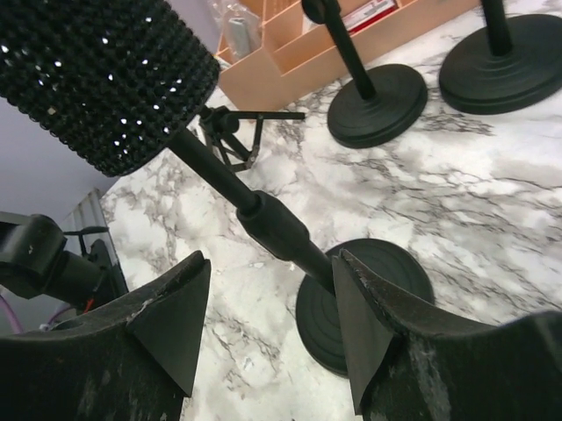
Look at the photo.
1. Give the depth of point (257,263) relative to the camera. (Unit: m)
0.357 m
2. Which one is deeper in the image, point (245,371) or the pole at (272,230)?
point (245,371)
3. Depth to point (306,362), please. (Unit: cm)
27.2 cm
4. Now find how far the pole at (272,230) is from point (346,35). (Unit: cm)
23.3 cm
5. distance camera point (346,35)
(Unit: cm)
31.5 cm
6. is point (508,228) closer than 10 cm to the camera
no
